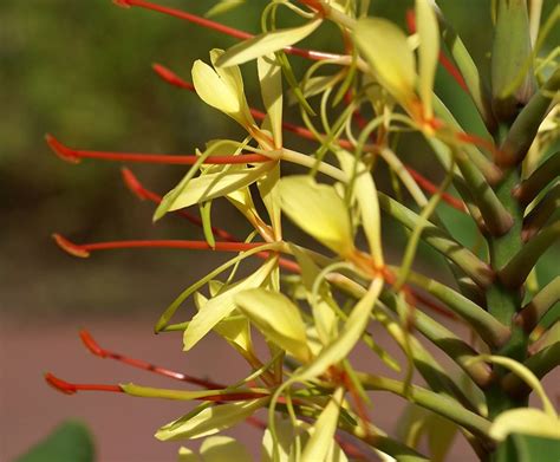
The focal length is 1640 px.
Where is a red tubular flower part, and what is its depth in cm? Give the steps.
Location: (151, 156)
Edge pixels: (52, 149), (269, 161)
Size in pixels = √((269 - 52)² + (161 - 149)²) = 217 px
Real size ≈ 5.7 cm
Distance = focal length × real size / size in pixels = 1640 × 5.7 / 217 = 43.1 cm
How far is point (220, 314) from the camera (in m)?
0.394
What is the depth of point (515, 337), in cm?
39.8
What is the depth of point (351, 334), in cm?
35.1
